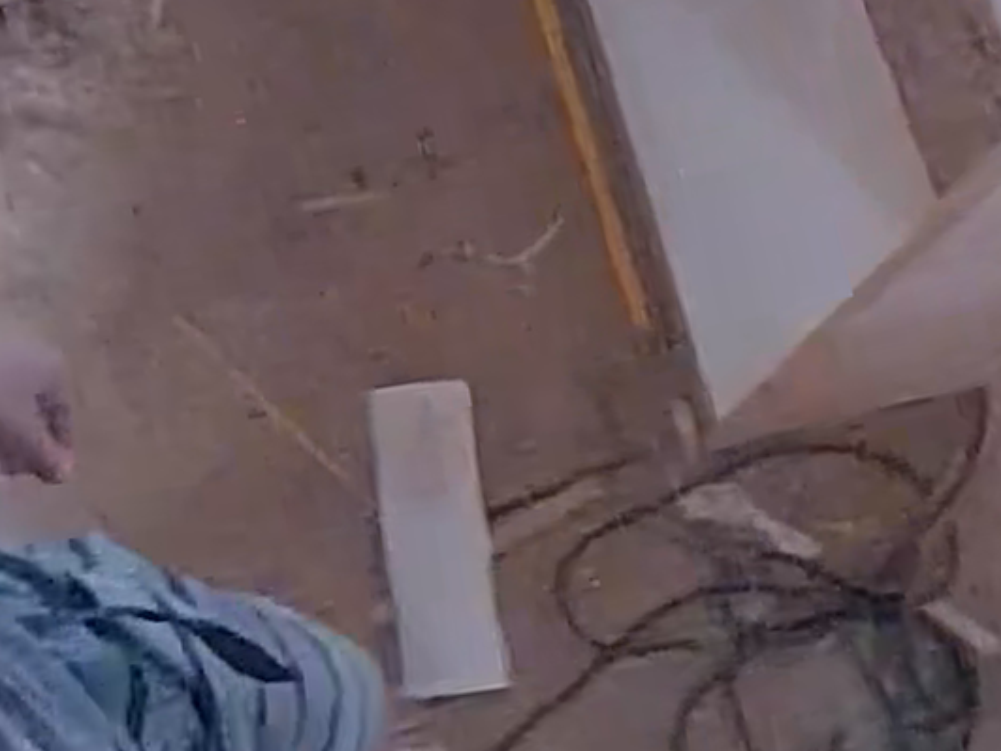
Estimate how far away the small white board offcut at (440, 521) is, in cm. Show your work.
Opposite edges: (414, 383), (459, 696)
Real span ≈ 33.2 cm
Span in pixels = sqrt((459 - 414)^2 + (696 - 383)^2) = 316 px
Focal length ≈ 1410 px
Depth = focal length * real span / span in pixels = 1410 * 33.2 / 316 = 148.1 cm
